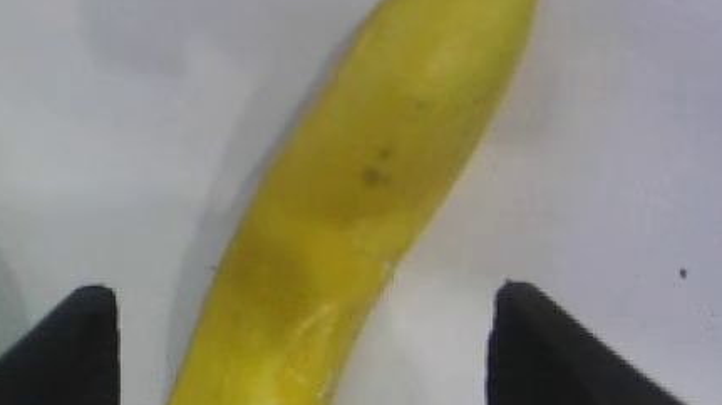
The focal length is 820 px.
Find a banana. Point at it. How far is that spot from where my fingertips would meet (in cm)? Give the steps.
Where the fingertips would meet: at (301, 344), depth ≈ 12.0 cm
Banana: at (352, 238), depth ≈ 15.5 cm
Forward = object depth - fingertip depth = 15.5 - 12.0 = 3.5 cm
Right of the fingertips ≈ 1.0 cm
Down from the fingertips ≈ -1.1 cm
Distance = √(forward² + right² + down²) = √(3.5² + 1.0² + (-1.1)²) = 3.8 cm
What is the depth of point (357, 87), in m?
0.156
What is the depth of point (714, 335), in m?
0.169
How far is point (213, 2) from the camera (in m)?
0.200
